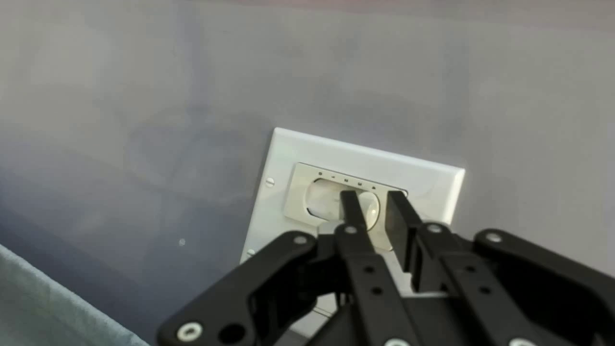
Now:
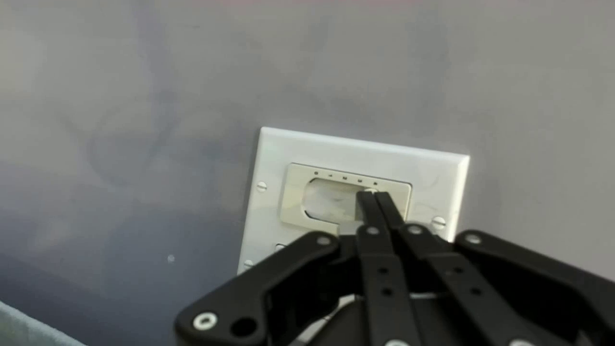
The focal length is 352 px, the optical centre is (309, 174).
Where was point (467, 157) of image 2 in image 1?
[462, 171]
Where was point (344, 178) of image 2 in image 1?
[345, 180]
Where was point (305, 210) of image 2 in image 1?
[307, 207]
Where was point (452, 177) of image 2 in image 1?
[447, 187]
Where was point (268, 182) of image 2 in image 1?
[276, 179]
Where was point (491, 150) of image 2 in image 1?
[487, 165]
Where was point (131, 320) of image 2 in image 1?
[141, 297]
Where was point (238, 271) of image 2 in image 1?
[241, 260]
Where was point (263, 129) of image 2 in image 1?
[276, 129]
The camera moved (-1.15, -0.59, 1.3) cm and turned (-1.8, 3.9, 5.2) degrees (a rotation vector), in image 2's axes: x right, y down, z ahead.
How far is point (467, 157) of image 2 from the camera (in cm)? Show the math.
Same point in image 1: (462, 171)
Lens distortion: small
With the camera's turn undone = (462, 171) rotated by (1.8, -3.9, -5.2) degrees = (433, 148)
Parallax in x = 433 - 467 = -34 px
Pixels from centre = 433 - 309 = 124 px
Depth = (focal length · move right - pixels from centre · move ahead) / parallax = (352 · (-1.15) - 124 · 1.3) / (-34) = (-404.8 - 161.2) / (-34) = -566 / (-34) = 16.6 cm
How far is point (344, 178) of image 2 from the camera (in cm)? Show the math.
Same point in image 1: (345, 180)
Lens distortion: small
With the camera's turn undone = (345, 180) rotated by (1.8, -3.9, -5.2) degrees = (321, 167)
Parallax in x = 321 - 344 = -23 px
Pixels from centre = 321 - 309 = 12 px
Depth = (focal length · move right - pixels from centre · move ahead) / parallax = (352 · (-1.15) - 12 · 1.3) / (-23) = (-404.8 - 15.6) / (-23) = -420.4 / (-23) = 18.3 cm
